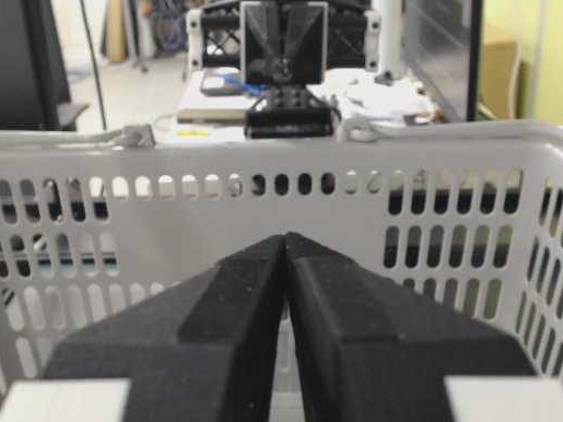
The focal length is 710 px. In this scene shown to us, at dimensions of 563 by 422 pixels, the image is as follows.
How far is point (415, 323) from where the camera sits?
93 mm

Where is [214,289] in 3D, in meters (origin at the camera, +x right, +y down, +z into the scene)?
(-0.010, 0.012, 0.110)

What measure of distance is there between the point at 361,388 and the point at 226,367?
1.5 cm

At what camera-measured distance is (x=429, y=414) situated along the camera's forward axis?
0.077 metres

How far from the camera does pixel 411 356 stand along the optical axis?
0.082 m

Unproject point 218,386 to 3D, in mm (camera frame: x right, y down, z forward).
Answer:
(-7, 20, 80)

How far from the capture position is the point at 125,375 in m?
0.080

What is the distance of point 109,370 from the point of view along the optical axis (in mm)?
81

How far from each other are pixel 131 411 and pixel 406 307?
0.134 feet

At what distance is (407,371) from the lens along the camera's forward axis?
0.263 feet

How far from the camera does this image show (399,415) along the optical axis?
7.8cm

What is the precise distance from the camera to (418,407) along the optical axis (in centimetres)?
7.8

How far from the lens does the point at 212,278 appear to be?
11.6 centimetres

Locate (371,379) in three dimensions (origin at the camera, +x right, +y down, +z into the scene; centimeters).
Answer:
(1.0, 1.9, 7.9)
